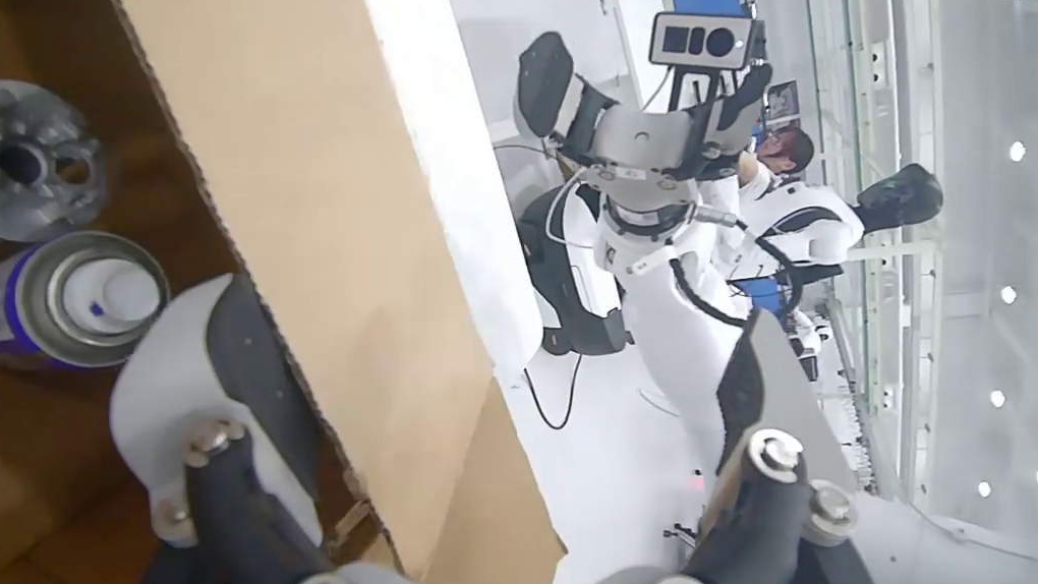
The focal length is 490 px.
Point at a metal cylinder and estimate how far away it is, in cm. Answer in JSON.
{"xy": [7, 160], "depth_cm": 15.9}
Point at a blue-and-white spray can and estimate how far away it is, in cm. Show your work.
Position in the image: (58, 299)
Edges: (63, 236), (63, 369)
Size in pixels = 369 − 236 = 133 px
Real size ≈ 4.0 cm
Depth = focal length × real size ÷ size in pixels = 490 × 4.0 ÷ 133 = 14.7 cm
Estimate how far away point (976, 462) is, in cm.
638.2
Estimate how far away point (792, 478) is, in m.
0.073
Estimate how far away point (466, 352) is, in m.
0.213
